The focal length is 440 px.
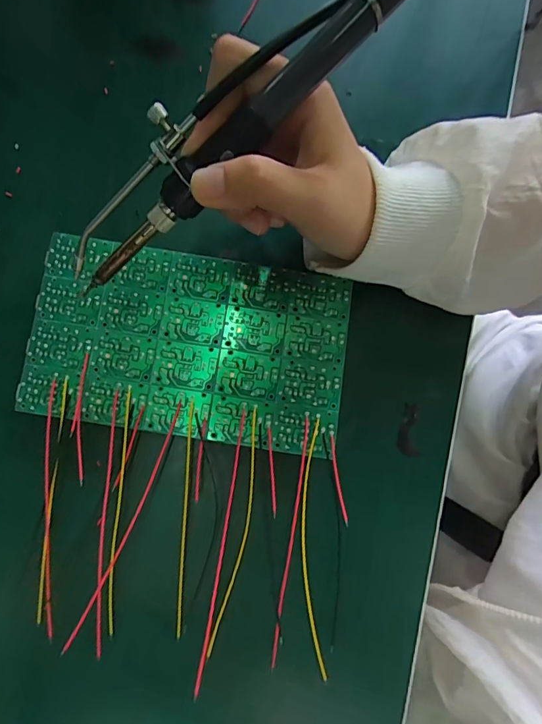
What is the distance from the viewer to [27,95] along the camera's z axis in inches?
10.91

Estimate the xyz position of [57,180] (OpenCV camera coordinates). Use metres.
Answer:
(-0.133, -0.112, 0.264)

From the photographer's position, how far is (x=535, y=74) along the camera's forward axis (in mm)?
315

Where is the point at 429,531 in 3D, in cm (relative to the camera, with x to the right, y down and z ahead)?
(9.8, 10.5, 28.2)

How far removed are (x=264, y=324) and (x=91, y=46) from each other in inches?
8.78

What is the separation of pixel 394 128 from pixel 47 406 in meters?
0.273

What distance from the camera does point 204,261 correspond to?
0.251 metres

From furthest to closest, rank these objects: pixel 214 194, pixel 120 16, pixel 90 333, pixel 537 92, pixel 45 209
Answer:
pixel 537 92
pixel 120 16
pixel 45 209
pixel 90 333
pixel 214 194

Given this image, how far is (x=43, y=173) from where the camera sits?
0.863ft

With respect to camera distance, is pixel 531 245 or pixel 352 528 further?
pixel 352 528

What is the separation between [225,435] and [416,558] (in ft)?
0.480

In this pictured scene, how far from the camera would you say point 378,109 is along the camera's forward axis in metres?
0.272

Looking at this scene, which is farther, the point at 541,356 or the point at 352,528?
the point at 541,356

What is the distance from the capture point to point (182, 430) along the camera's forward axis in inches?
9.26

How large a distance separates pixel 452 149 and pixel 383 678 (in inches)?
11.37

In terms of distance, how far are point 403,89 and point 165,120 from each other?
16.4 cm

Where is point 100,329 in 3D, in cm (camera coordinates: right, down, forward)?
(-9.5, -1.8, 23.9)

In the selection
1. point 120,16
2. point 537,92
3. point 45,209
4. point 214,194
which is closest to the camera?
point 214,194

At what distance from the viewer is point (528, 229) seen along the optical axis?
0.791 feet

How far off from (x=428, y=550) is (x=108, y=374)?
8.66 inches

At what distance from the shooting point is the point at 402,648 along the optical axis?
0.861 feet

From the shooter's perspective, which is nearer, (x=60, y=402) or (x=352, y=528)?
(x=60, y=402)

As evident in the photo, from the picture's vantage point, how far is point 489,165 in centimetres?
21.7
